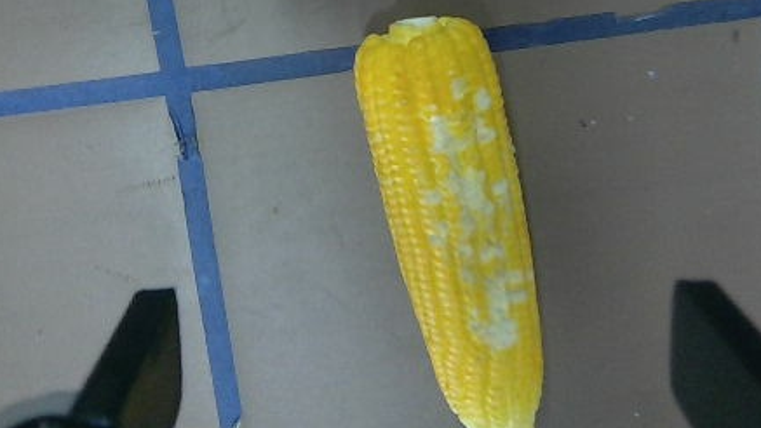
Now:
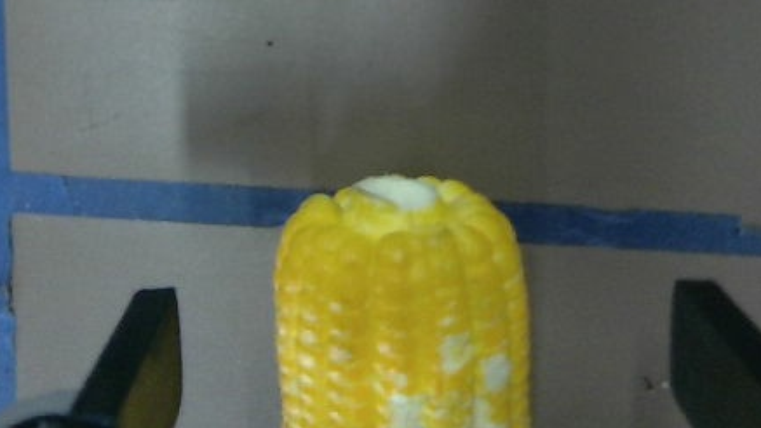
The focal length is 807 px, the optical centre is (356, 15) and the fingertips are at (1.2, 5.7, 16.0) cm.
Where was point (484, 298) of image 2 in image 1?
[469, 61]
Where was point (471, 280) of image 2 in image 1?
[460, 52]
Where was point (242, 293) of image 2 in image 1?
[336, 113]
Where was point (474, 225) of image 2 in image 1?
[458, 26]
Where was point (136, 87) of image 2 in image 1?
[253, 2]
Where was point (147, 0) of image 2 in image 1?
out of view
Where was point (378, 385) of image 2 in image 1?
[422, 115]
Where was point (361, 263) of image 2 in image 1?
[401, 55]
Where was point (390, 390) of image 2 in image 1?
[429, 116]
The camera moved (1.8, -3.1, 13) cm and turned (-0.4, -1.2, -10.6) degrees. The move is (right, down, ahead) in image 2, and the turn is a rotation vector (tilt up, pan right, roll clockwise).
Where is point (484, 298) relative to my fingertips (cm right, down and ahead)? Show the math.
Same point in image 1: (469, 61)
Lens distortion: small
Corrected for the turn = (469, 61) rotated by (0.4, 1.2, 10.6) degrees = (476, 77)
Disparity in y = 77 − 298 = -221 px
Pixels from centre = 77 − 15 = 62 px
Depth = (focal length × move down − pixels from centre × move ahead) ÷ disparity = (807 × (-3.1) − 62 × 13) ÷ (-221) = (-2501.7 − 806) ÷ (-221) = -3307.7 ÷ (-221) = 15.0 cm
Right of the camera = (x − centre x) × depth ÷ focal length = (484 − 356) × 15.0 ÷ 807 = 2.4 cm
Down from the camera = (y − centre y) × depth ÷ focal length = (298 − 15) × 15.0 ÷ 807 = 5.3 cm
Offset = (right, down, depth) − fingertips = (2.4, 5.3, 15.0) − (1.2, 5.7, 16.0) = (1.2, -0.4, -1.0) cm
Between the fingers? yes
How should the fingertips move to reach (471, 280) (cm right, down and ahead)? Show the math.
Same point in image 1: (460, 52)
Lens distortion: small
Corrected for the turn = (460, 52) rotated by (0.4, 1.2, 10.6) degrees = (469, 67)
Disparity in y = 67 − 280 = -213 px
Pixels from centre = 67 − 15 = 52 px
Depth = (focal length × move down − pixels from centre × move ahead) ÷ disparity = (807 × (-3.1) − 52 × 13) ÷ (-213) = (-2501.7 − 676) ÷ (-213) = -3177.7 ÷ (-213) = 14.9 cm
Right of the camera = (x − centre x) × depth ÷ focal length = (471 − 356) × 14.9 ÷ 807 = 2.1 cm
Down from the camera = (y − centre y) × depth ÷ focal length = (280 − 15) × 14.9 ÷ 807 = 4.9 cm
Offset = (right, down, depth) − fingertips = (2.1, 4.9, 14.9) − (1.2, 5.7, 16.0) = (0.9, -0.8, -1.1) cm
Between the fingers? yes
